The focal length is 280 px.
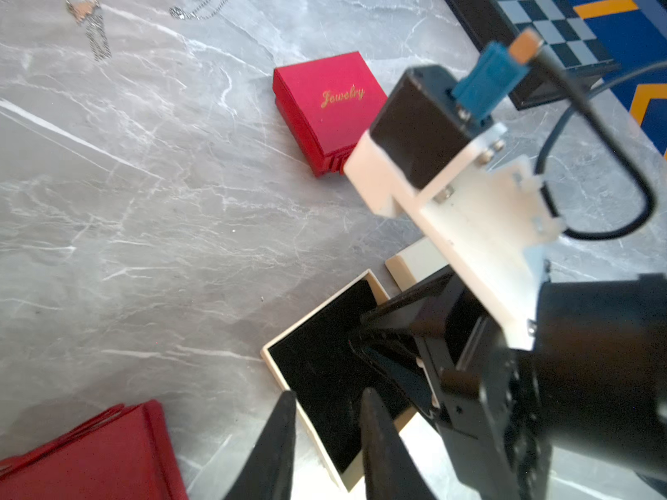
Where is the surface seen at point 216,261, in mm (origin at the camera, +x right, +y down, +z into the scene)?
(-84, 8, 201)

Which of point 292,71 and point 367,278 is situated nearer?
point 367,278

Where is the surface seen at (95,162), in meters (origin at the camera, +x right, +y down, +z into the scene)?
(-0.173, -0.060, 0.200)

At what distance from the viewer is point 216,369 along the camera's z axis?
18.0 cm

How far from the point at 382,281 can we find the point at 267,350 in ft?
0.355

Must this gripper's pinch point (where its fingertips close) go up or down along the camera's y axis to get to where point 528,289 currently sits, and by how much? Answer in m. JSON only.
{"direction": "up", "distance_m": 0.035}

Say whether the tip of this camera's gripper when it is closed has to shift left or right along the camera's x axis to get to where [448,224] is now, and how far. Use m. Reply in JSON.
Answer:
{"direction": "right", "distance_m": 0.042}

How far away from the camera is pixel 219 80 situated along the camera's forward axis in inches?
9.80

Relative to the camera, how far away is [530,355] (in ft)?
0.322

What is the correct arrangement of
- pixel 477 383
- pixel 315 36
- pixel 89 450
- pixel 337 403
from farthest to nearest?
pixel 315 36 > pixel 337 403 > pixel 89 450 > pixel 477 383

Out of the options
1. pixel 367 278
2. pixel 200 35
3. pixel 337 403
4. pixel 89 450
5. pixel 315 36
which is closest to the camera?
pixel 89 450

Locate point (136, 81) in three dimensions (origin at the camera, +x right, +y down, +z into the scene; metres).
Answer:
(-0.164, -0.131, 0.228)

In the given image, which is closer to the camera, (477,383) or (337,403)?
(477,383)

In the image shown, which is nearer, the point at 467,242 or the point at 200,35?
the point at 467,242

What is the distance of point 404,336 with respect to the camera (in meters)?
0.137

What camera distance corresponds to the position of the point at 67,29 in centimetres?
22.7

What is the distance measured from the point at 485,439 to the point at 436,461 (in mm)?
138

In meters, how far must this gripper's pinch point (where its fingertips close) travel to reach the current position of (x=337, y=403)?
0.085

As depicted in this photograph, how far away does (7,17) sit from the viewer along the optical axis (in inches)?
8.53

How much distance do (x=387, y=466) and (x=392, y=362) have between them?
0.103 meters

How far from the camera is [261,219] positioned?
21.9 centimetres

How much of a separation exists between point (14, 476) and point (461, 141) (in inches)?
8.58

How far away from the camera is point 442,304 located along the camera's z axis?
121 mm

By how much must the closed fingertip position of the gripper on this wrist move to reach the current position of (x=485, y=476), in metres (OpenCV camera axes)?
(0.053, 0.024, 0.002)

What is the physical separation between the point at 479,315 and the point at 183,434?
0.573 ft

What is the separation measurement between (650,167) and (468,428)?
1.652ft

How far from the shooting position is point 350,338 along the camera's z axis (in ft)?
0.593
